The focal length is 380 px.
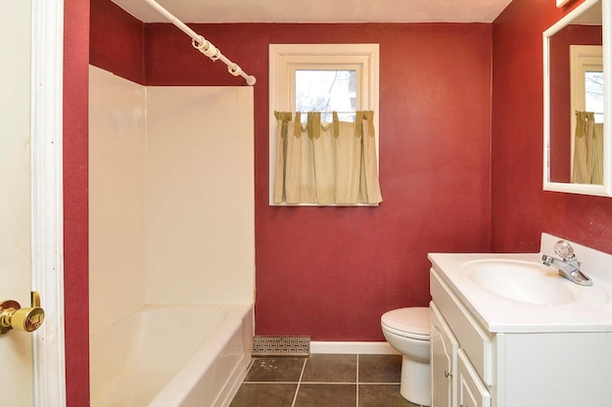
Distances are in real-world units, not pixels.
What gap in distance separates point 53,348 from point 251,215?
1.71 m

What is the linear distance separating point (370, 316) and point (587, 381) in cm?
163

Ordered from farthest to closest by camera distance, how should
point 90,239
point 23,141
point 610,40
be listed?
point 90,239 → point 610,40 → point 23,141

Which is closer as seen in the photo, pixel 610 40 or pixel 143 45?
pixel 610 40

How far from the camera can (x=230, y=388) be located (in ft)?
6.67

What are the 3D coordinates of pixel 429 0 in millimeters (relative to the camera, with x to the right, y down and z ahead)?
(713, -1173, 2177)

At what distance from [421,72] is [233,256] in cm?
175

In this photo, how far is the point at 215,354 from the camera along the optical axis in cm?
180

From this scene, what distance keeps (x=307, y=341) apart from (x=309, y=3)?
84.5 inches

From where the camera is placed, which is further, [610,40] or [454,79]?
[454,79]

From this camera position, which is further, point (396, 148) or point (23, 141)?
point (396, 148)

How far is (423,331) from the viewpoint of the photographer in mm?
1889

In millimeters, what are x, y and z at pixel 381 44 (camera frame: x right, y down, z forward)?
(494, -1042, 2466)

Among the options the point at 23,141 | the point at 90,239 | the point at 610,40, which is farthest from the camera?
the point at 90,239

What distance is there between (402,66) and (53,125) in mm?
2152

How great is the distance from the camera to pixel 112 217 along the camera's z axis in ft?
7.08

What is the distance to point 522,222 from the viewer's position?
207cm

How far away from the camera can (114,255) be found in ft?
7.16

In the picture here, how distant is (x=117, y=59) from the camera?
2232mm

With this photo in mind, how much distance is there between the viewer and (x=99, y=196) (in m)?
2.03

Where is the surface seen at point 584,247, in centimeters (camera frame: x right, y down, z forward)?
(110, 17, 149)

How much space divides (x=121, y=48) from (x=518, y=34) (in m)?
2.29

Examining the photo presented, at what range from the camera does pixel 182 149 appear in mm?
2518
